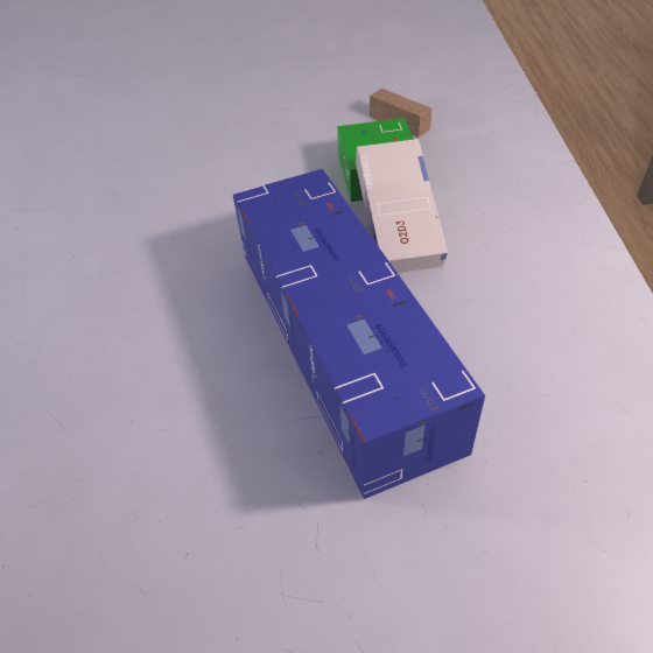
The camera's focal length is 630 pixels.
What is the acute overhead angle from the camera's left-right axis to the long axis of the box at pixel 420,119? 43°
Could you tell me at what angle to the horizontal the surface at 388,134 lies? 0°
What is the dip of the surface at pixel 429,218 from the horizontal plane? 19°
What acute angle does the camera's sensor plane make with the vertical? 49°
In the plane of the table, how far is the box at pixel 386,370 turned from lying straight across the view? 68°
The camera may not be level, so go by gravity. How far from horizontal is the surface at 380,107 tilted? 89°
